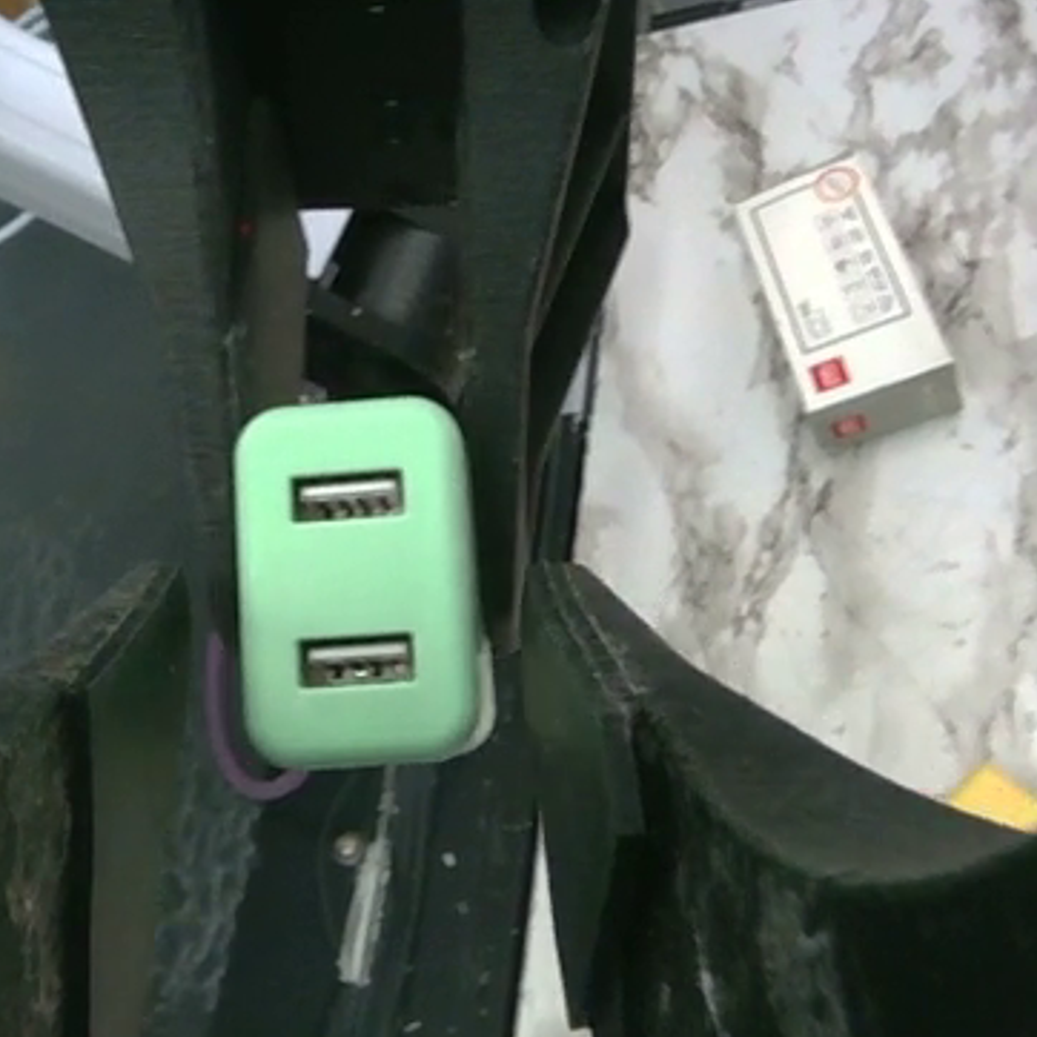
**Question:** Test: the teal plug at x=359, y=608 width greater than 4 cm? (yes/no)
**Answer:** No.

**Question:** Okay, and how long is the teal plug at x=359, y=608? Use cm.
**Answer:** 4

